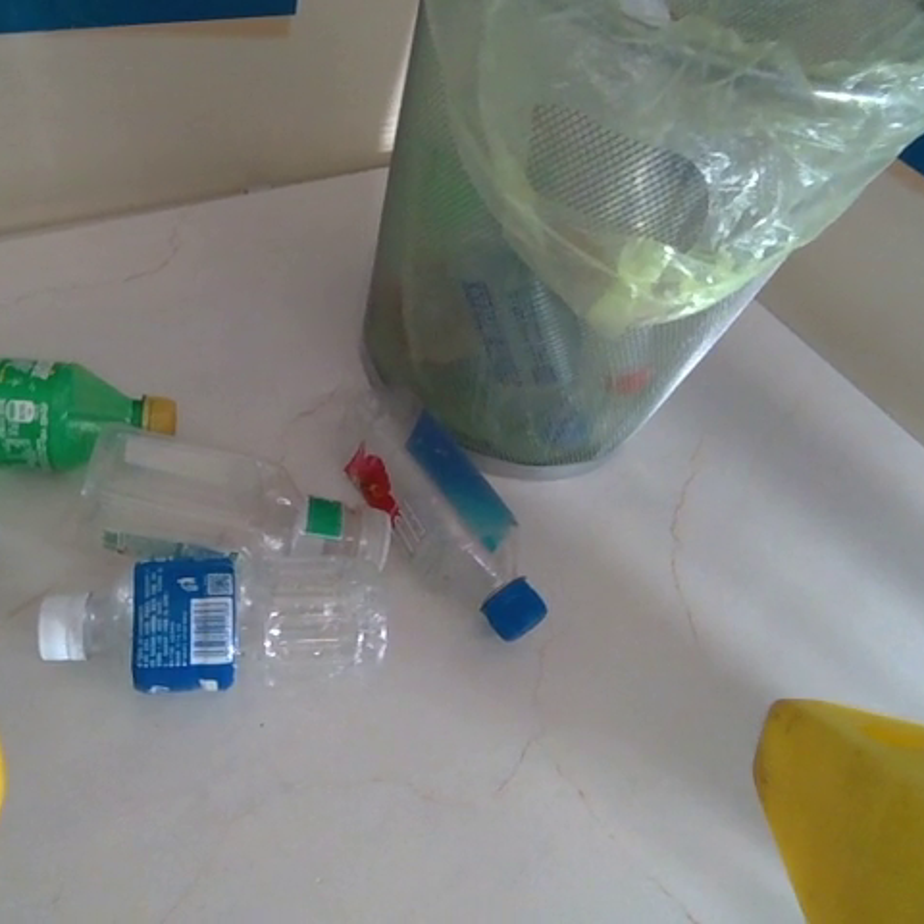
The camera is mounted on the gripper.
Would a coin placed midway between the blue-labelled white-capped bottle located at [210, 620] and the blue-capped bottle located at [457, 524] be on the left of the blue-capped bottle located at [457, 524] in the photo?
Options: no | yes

yes

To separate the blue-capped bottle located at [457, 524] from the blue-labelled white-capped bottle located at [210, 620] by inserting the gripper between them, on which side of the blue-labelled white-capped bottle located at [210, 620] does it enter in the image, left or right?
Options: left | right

right

